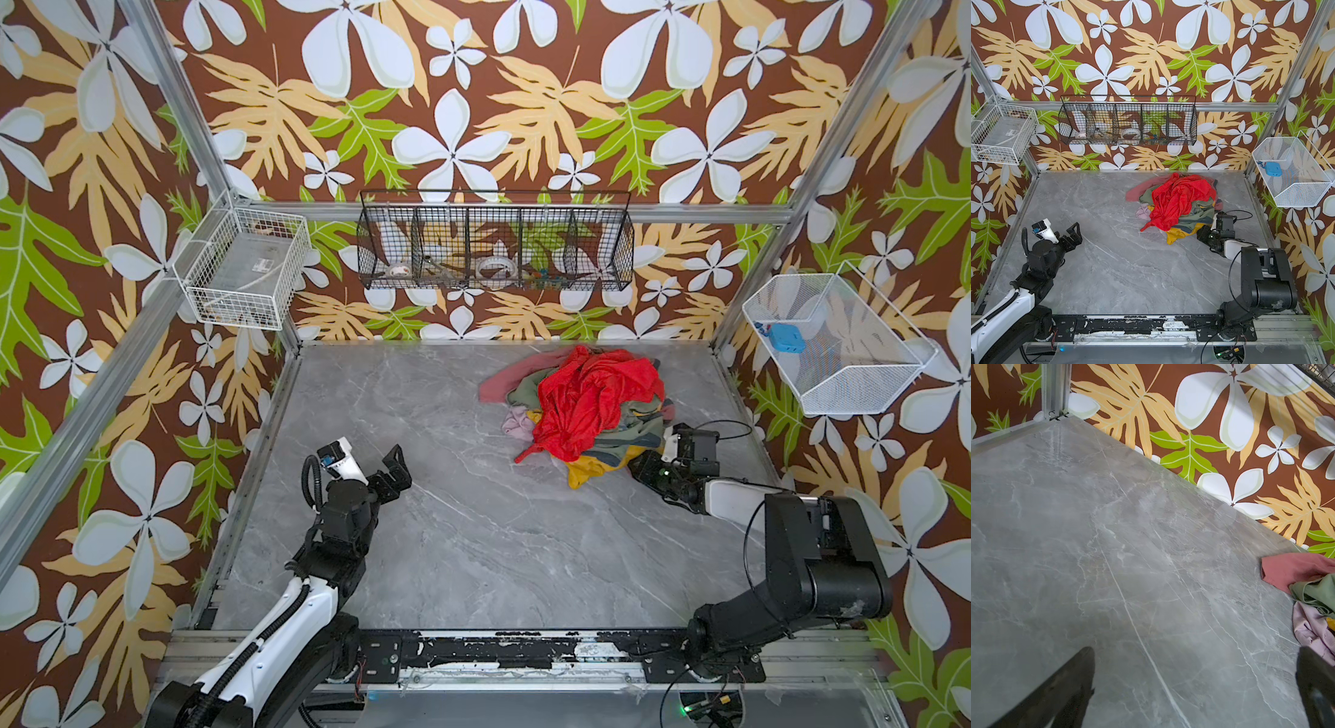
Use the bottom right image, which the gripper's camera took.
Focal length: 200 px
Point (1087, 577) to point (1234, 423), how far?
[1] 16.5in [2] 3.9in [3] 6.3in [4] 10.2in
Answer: [1] 16.5in
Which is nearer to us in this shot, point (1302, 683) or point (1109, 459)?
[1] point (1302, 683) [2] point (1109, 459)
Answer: [1] point (1302, 683)
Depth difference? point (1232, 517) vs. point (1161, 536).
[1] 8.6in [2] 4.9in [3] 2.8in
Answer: [2] 4.9in
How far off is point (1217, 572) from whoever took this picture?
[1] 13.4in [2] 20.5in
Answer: [1] 13.4in
